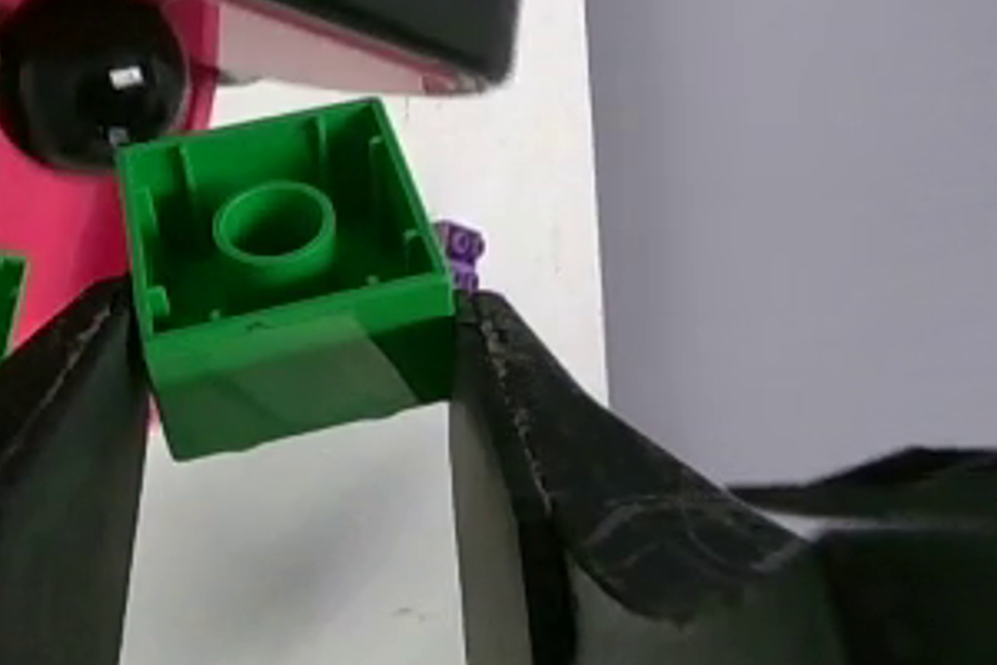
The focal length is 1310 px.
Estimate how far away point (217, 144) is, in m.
0.147
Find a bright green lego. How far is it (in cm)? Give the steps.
Location: (294, 290)
Edge pixels: (257, 124), (319, 427)
Span in the image = √((319 - 257)² + (427 - 124)²) = 309 px
Real span ≈ 3.4 cm
Distance = focal length · real span / span in the image = 1310 · 3.4 / 309 = 14.4 cm
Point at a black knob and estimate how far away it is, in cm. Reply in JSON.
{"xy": [88, 71], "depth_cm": 19.3}
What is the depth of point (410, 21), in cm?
21.6
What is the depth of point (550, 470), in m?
0.091
